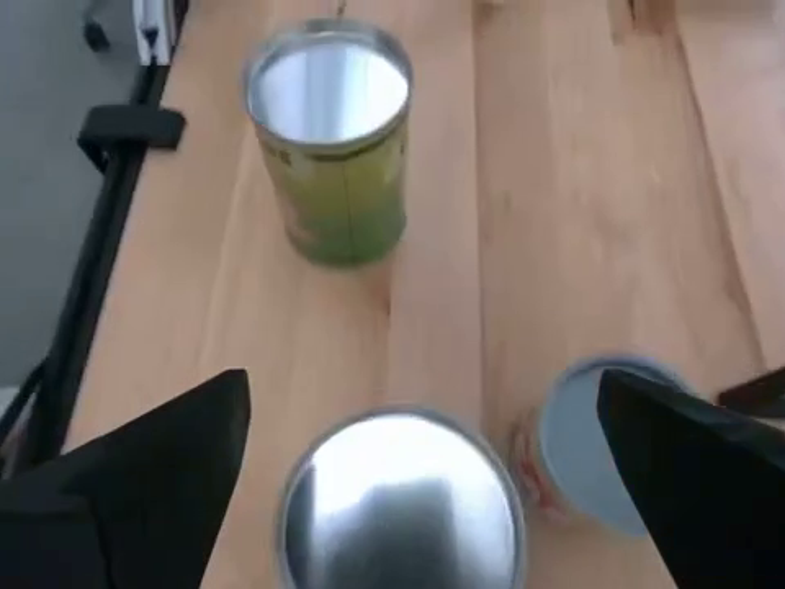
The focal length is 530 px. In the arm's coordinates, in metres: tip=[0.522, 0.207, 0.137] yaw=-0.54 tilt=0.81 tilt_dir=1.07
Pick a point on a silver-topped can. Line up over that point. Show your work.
Silver-topped can: at (403, 501)
Where the gripper would land: (426, 436)
Gap right in the image: about -0.007 m
Gap up in the image: about -0.018 m
Image right, in the arm's axes = (cos(yaw), sin(yaw)) = (cos(-0.54), sin(-0.54)) = (0.858, -0.514)
Image up, in the arm's axes = (-sin(yaw), cos(yaw)) = (0.514, 0.858)
Move = gap right * image right + gap up * image up = -0.007 * (0.858, -0.514) + (-0.018) * (0.514, 0.858) = (-0.015, -0.012) m
New position = tip + move = (0.522, 0.207) + (-0.015, -0.012) = (0.507, 0.195) m
Distance to move = sqrt((-0.015)^2 + (-0.012)^2) = 0.019 m
Lined up before the move (within 0.02 m)? 0.019 < 0.02, so yes
